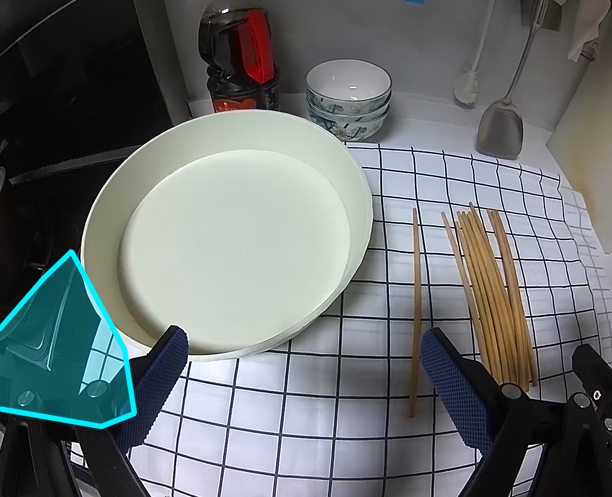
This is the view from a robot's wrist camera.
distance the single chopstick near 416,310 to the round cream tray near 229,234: 206 mm.
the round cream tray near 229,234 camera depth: 295 mm.
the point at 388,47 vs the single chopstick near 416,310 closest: The single chopstick near 416,310.
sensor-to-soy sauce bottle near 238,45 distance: 276 mm.
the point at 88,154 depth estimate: 412 mm.
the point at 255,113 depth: 322 mm.
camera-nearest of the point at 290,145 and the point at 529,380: The point at 529,380.
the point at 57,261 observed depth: 305 mm.
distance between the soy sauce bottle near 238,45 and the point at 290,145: 144 mm.
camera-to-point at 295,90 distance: 422 mm.
